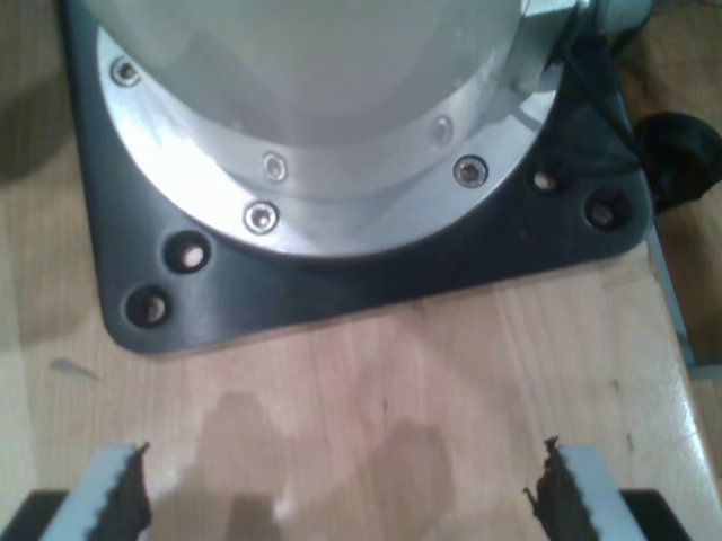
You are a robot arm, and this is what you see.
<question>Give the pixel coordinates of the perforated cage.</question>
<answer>I can't answer that: there isn't a perforated cage in the photo.</answer>
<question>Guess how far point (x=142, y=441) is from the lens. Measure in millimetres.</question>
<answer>About 180 mm.</answer>
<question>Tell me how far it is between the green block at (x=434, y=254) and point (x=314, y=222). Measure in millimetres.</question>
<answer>This photo doesn't show any green block.</answer>
